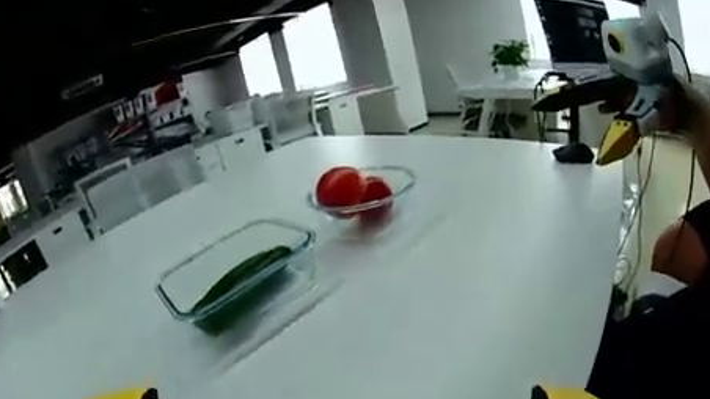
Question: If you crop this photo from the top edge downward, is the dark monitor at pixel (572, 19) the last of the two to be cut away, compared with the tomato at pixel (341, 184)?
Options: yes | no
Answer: no

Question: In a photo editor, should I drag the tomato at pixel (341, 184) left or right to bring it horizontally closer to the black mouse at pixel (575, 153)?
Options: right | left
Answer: right

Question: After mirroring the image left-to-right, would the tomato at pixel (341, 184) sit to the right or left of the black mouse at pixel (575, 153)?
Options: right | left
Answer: right

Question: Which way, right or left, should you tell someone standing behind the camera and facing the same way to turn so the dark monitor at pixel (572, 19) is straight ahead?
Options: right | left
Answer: right

